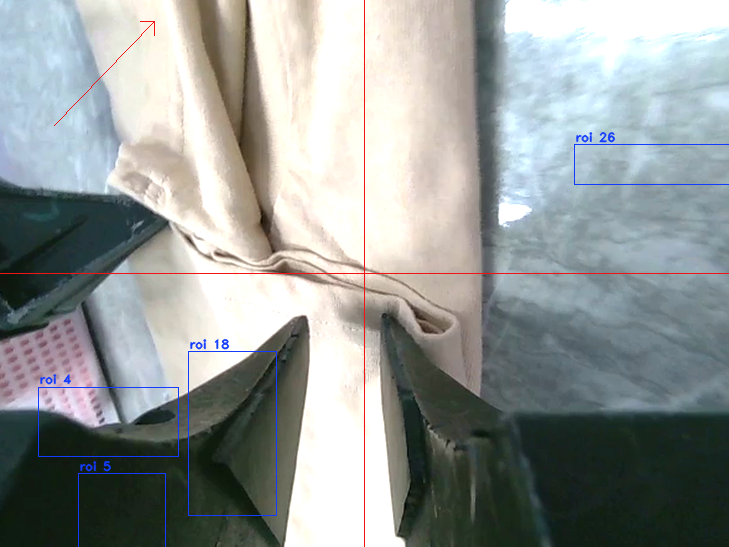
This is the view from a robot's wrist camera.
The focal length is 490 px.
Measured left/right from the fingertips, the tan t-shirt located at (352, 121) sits 3 mm to the right.
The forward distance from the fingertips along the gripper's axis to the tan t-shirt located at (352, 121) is 24 mm.
